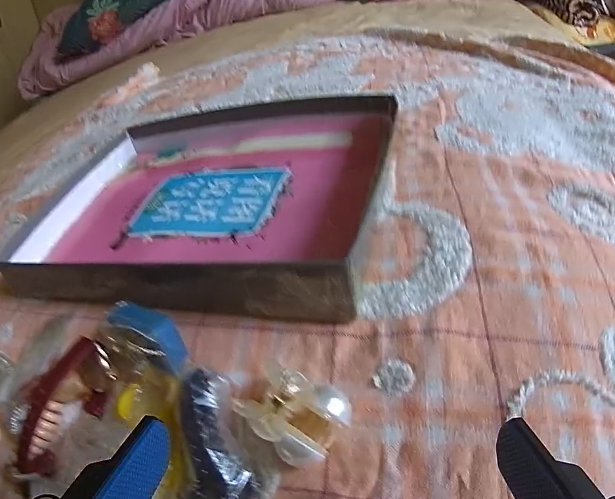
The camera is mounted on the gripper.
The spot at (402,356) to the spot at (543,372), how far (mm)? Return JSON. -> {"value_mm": 67}
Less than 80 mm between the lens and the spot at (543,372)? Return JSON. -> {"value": false}
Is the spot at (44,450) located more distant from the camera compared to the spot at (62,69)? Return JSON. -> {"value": false}
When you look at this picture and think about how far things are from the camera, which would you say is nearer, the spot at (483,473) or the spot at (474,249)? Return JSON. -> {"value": "spot at (483,473)"}
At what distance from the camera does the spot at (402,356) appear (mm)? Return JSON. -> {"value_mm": 177}
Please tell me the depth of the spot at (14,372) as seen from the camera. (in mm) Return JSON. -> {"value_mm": 198}
